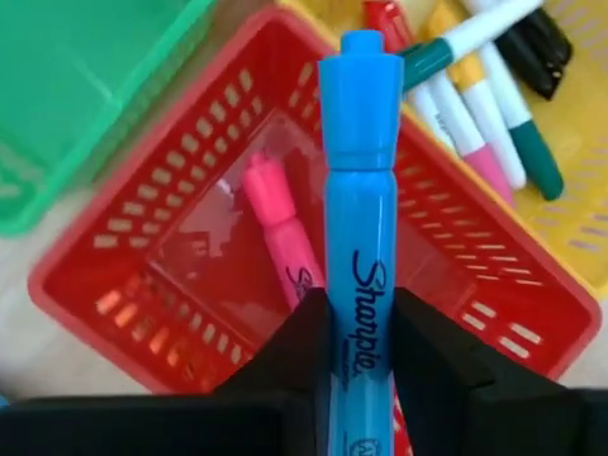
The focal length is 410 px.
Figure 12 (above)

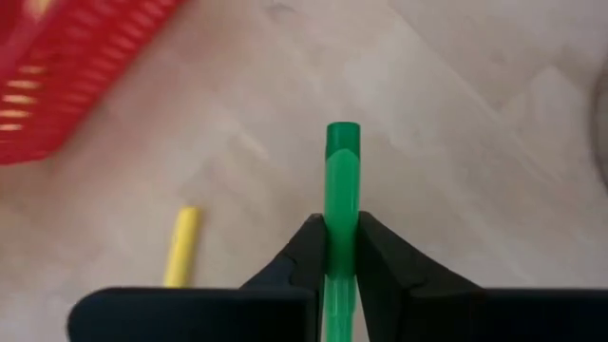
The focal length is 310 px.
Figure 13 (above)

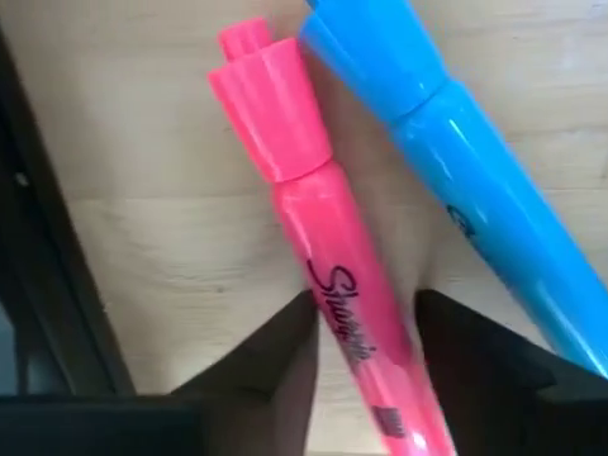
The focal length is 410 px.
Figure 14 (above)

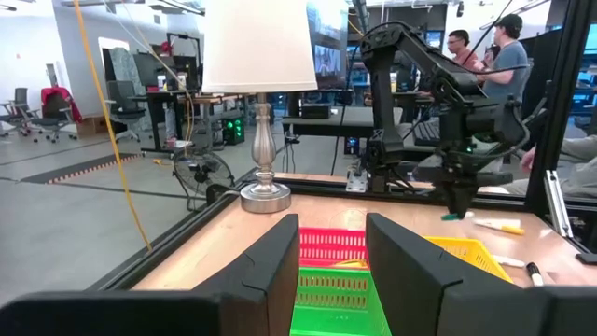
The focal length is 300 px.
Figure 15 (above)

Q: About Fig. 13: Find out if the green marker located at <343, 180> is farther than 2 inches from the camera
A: Yep
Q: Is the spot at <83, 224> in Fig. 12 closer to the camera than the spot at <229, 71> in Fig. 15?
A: Yep
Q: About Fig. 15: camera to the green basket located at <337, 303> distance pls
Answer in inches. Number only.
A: 16.1
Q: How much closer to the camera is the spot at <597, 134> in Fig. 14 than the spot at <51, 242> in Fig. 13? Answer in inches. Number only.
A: 3.5
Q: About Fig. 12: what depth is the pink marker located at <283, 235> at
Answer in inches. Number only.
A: 6.6
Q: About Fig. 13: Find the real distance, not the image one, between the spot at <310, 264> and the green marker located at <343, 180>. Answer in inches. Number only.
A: 1.3
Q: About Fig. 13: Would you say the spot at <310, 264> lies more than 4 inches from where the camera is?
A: Nope
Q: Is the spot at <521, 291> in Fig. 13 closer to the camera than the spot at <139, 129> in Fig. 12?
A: Yep
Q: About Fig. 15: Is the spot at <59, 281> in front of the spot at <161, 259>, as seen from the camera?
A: Nope
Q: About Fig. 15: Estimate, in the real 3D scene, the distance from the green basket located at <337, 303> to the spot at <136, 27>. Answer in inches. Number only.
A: 245.1
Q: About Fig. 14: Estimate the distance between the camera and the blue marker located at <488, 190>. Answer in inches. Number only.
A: 2.9
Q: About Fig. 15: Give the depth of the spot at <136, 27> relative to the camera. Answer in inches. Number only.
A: 205.2
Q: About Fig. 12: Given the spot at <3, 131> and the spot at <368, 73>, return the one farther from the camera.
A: spot at <3, 131>
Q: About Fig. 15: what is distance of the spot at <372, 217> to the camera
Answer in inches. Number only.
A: 3.9
